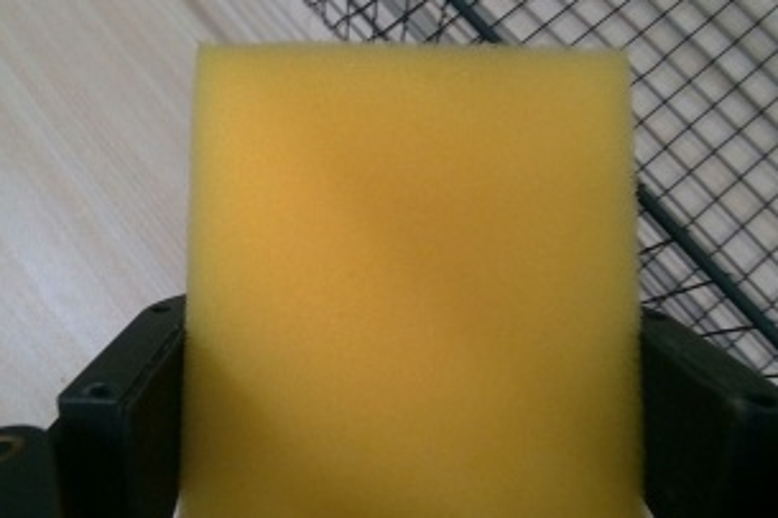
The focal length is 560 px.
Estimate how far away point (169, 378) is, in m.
0.075
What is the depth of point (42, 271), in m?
0.201
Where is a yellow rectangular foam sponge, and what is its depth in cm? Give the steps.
Location: (414, 417)
Opposite edges: (190, 318), (636, 318)
Apparent span = 636 − 190 = 446 px
Actual span ≈ 6.5 cm
Distance from the camera = focal length × actual span ÷ apparent span = 560 × 6.5 ÷ 446 = 8.2 cm
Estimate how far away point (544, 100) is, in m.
0.082
